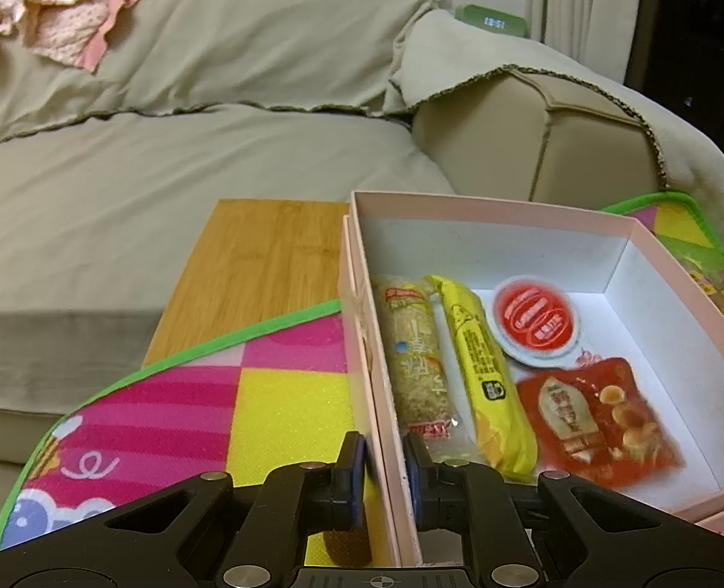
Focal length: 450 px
> What is the distance between the camera and the point at (453, 235)?
Options: 16.8 cm | 24.6 cm | 7.8 cm | 11.5 cm
24.6 cm
> Could you check if the point at (462, 184) is closer to the camera than 100 cm?
Options: Yes | No
Yes
> What's farther from the viewpoint: the point at (65, 549) or the point at (700, 432)?
Options: the point at (700, 432) | the point at (65, 549)
the point at (700, 432)
> Distance of the point at (388, 351) from the lens?
Options: 20.3 cm | 34.2 cm
20.3 cm
> What distance separates the point at (278, 390) from the camera?
Options: 37.8 cm | 20.9 cm
20.9 cm
